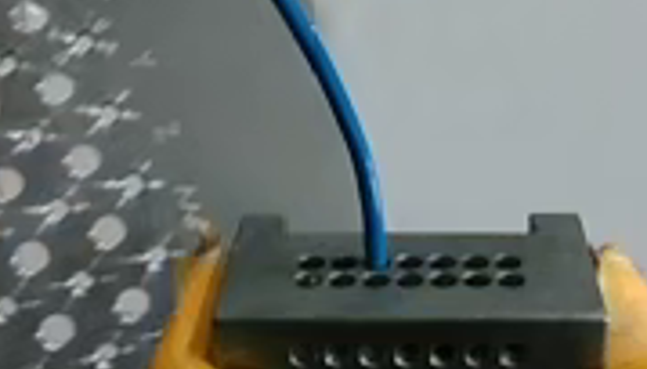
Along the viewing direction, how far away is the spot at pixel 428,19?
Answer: The depth is 317 mm.
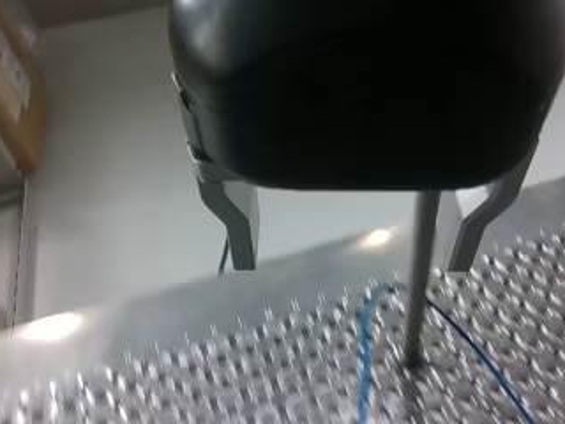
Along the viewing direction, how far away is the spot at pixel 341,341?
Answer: The depth is 362 mm.
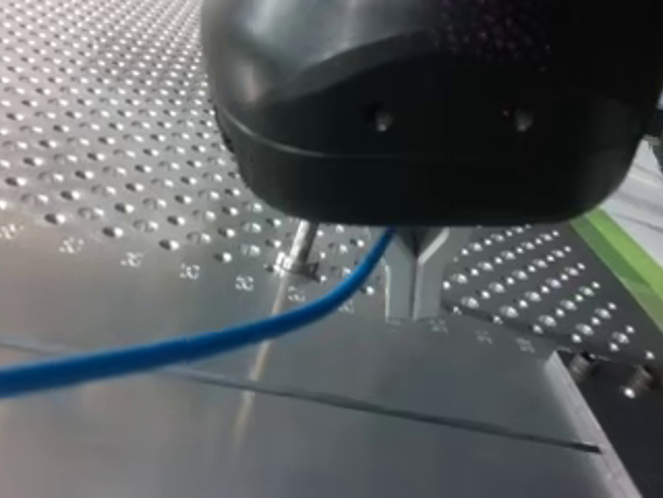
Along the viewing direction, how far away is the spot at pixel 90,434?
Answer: The depth is 158 mm.
